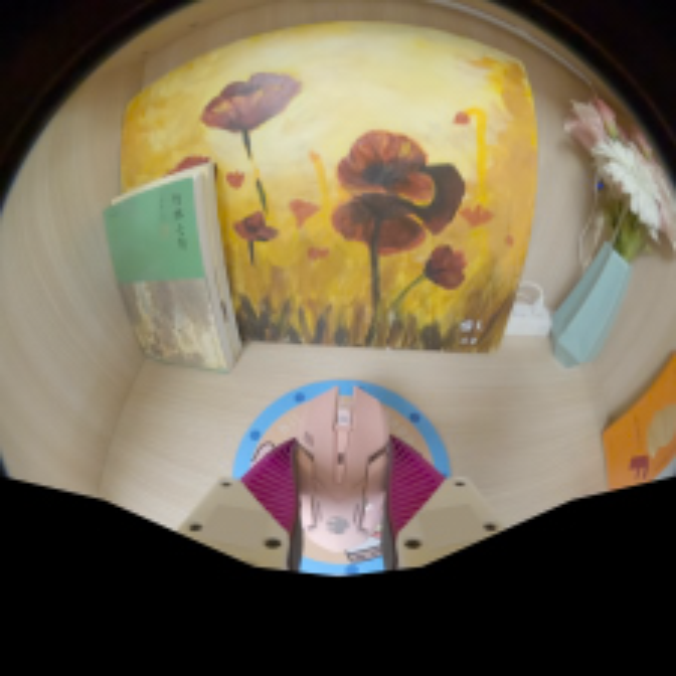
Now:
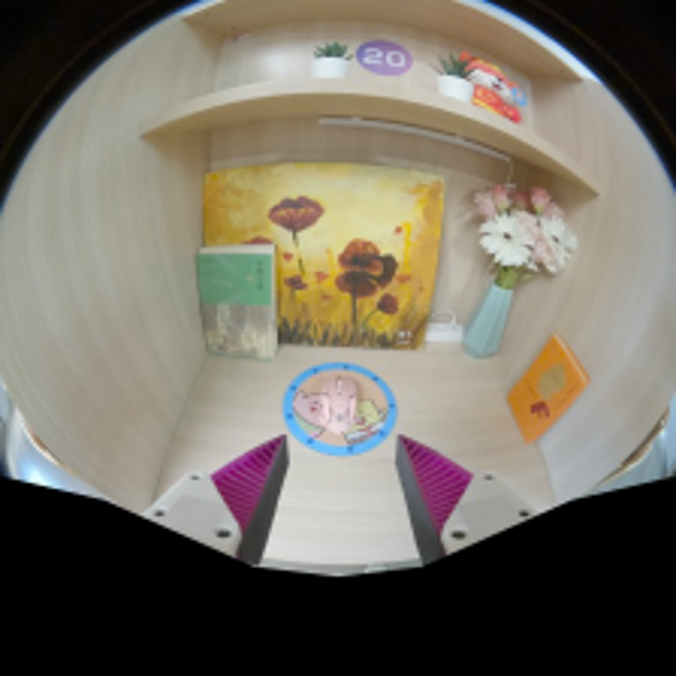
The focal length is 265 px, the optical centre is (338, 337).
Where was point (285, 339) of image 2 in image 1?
[251, 334]
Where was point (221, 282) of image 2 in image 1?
[132, 245]
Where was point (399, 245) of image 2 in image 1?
[467, 148]
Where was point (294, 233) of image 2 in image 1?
[245, 136]
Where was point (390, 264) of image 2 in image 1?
[451, 183]
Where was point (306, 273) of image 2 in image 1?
[272, 206]
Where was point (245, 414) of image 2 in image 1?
[177, 477]
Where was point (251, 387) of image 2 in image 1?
[189, 425]
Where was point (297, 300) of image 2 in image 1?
[261, 262]
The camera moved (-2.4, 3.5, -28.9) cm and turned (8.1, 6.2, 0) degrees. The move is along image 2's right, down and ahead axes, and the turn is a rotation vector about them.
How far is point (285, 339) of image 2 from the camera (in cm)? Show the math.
Same point in image 1: (251, 334)
Lens distortion: small
Corrected for the turn = (251, 334) rotated by (-8.1, -6.2, 0) degrees = (217, 372)
Disparity in x = 217 − 285 = -68 px
Pixels from centre = 217 − 338 = -121 px
Depth = (focal length × move right − pixels from centre × move ahead) / disparity = (265 × (-2.4) − (-121) × (-28.9)) / (-68) = (-636 − 3496.9) / (-68) = -4132.9 / (-68) = 60.8 cm
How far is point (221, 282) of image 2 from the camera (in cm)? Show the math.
Same point in image 1: (132, 245)
Lens distortion: too large to triangulate
Depth by eye ≈ 49.4 cm
